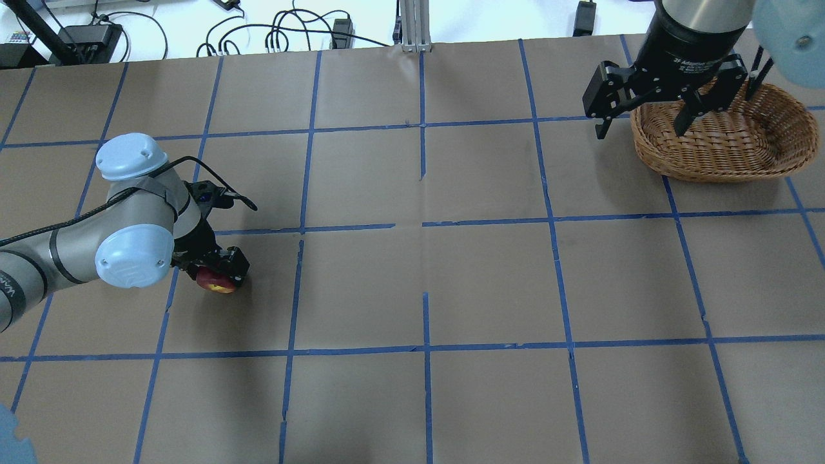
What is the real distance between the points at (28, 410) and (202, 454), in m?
0.32
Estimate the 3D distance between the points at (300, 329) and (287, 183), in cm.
31.1
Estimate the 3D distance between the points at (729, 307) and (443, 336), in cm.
50.3
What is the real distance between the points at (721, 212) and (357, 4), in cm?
103.8
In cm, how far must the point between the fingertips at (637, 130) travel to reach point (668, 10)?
18.3
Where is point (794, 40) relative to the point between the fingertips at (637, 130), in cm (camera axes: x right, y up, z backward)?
-6.3, -1.8, 30.0
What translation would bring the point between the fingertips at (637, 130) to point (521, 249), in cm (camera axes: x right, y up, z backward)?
-6.9, -15.7, -30.8
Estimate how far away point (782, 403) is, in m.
0.72
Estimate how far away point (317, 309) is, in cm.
82.7
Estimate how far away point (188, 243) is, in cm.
68.4
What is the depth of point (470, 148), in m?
0.95
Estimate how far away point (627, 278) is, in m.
0.82
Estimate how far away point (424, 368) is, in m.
0.77
